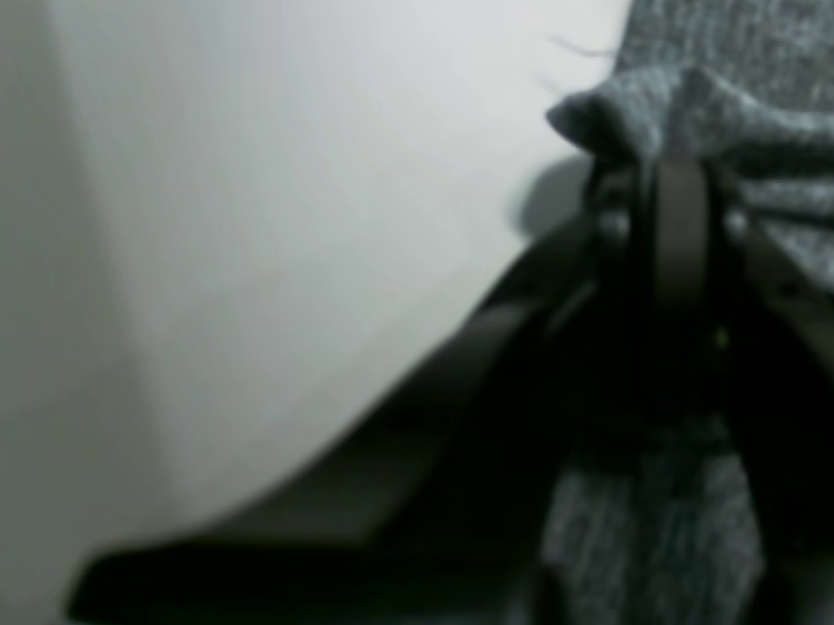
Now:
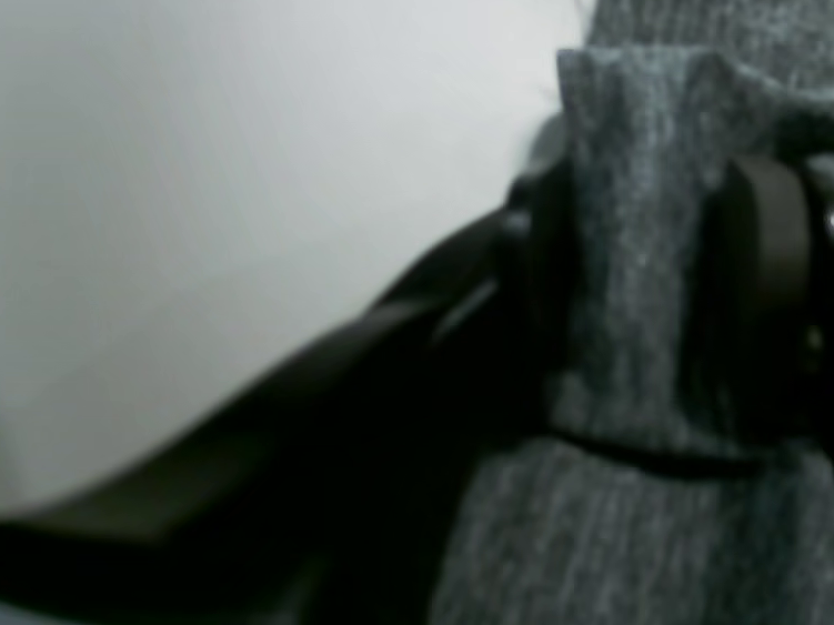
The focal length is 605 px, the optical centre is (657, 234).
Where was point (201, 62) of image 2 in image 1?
[298, 73]
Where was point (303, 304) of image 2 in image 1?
[376, 279]
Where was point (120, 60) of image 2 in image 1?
[232, 70]
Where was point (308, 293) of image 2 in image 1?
[380, 270]
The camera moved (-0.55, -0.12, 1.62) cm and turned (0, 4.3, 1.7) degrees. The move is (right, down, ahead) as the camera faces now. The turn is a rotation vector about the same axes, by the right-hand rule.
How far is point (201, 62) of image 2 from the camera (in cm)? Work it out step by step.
In image 1: (298, 73)
Lens distortion: small
Without the rotation = (298, 73) rotated by (0, -4.3, -1.7) degrees = (229, 77)
Parallax in x = 229 - 201 = 28 px
Pixels from centre = 229 - 657 = -428 px
Depth = (focal length * move right - pixels from centre * move ahead) / parallax = (605 * (-0.55) - (-428) * 1.62) / 28 = (-332.75 - (-693.36)) / 28 = 360.61 / 28 = 12.9 cm
